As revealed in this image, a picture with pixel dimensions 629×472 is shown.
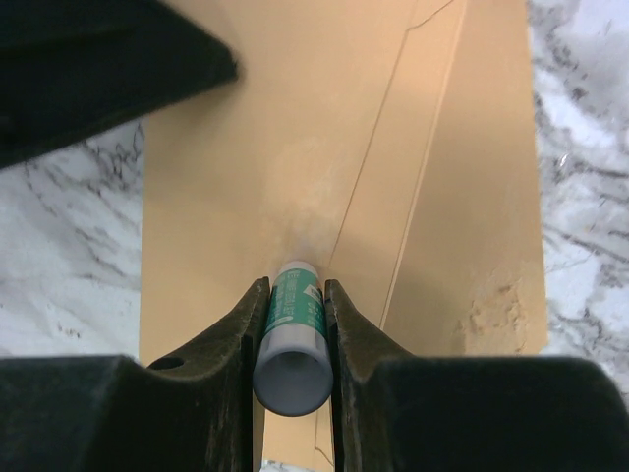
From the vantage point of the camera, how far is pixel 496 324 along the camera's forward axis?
16.5cm

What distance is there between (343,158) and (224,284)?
7.6 cm

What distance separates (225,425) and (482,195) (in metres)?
0.123

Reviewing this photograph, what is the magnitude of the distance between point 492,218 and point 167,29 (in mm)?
132

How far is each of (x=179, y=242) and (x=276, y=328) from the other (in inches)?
3.36

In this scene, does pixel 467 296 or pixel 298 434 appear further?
pixel 298 434

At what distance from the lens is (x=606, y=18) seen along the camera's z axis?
126mm

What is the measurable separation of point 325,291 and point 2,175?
0.152 meters

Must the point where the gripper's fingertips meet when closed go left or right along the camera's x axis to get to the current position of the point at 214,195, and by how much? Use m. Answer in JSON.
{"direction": "left", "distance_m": 0.037}

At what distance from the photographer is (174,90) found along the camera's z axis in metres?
0.121

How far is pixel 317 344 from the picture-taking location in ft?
0.316

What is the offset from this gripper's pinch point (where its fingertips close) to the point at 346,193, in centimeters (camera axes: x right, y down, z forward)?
(1.7, -3.8, 0.5)

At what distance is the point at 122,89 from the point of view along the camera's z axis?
11.1 cm

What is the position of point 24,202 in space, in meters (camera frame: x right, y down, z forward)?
(-0.132, -0.016, 0.171)

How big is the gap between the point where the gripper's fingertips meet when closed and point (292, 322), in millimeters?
45

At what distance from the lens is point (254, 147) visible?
152mm

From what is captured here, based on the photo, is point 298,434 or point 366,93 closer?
point 366,93

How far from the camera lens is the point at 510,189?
0.480 ft

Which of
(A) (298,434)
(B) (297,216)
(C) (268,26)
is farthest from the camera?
(A) (298,434)

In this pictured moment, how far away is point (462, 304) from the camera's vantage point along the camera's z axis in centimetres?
16.3

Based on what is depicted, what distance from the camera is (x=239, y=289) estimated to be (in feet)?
0.565

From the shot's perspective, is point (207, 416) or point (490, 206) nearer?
point (207, 416)

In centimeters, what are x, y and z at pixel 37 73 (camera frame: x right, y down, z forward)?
(-7.1, -4.2, 9.7)

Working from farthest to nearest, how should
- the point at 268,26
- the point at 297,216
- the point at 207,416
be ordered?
1. the point at 297,216
2. the point at 268,26
3. the point at 207,416

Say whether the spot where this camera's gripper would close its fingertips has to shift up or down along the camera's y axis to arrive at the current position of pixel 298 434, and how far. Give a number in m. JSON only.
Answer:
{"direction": "down", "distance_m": 0.079}

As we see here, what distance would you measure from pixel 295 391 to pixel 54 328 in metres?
0.160

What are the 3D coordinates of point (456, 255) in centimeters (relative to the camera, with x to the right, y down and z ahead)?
(5.7, 0.7, 15.7)
